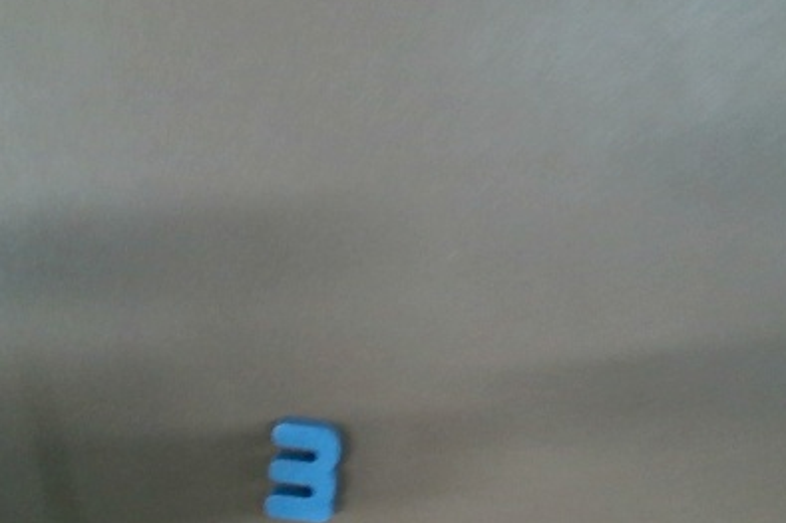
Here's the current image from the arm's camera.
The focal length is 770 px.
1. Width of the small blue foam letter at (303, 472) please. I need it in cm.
2.3
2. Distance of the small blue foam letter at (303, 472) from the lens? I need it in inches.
10.7
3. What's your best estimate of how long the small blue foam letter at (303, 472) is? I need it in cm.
3.7
